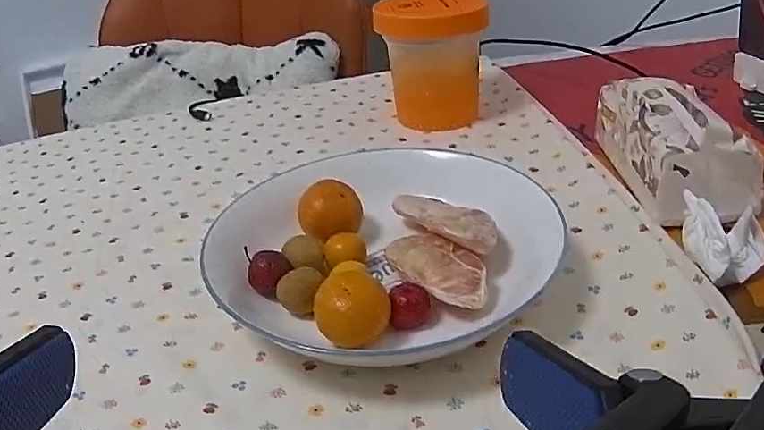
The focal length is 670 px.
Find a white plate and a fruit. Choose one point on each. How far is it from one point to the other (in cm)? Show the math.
White plate: at (257, 222), depth ≈ 41.8 cm
Fruit: at (327, 209), depth ≈ 40.5 cm
Difference across the image ≈ 4.3 cm
Depth difference = 41.8 - 40.5 = 1.3 cm
Total distance = sqrt(difference across the image^2 + depth difference^2) = sqrt(4.3^2 + 1.3^2) = 4.5 cm
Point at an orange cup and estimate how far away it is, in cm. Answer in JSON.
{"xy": [432, 32], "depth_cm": 52.1}
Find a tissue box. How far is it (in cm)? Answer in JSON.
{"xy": [665, 141], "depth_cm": 37.5}
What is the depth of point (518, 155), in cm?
50.0
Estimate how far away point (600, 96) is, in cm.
48.3
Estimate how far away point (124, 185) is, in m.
0.560
